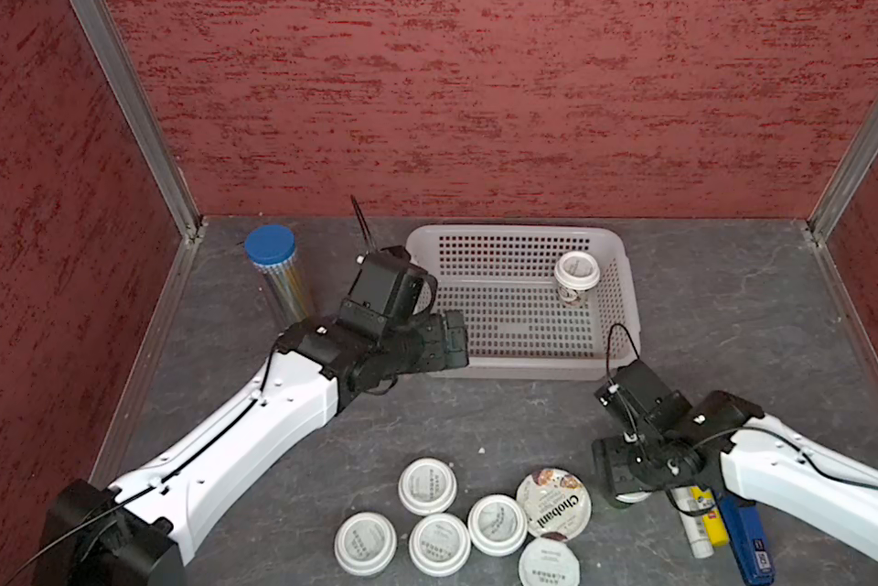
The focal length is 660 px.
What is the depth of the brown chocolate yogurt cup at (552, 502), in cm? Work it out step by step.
Physical size ~ 8.9 cm
Edges: (552, 466), (552, 538)
Size in the image = 538 - 466 = 72 px
Distance = focal length * physical size / size in the image = 660 * 8.9 / 72 = 81.6 cm
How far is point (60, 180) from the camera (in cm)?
89.5
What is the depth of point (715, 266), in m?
1.174
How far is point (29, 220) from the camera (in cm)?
83.3
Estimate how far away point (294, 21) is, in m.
0.963
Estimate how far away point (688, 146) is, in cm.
114.4
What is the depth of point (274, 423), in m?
0.514
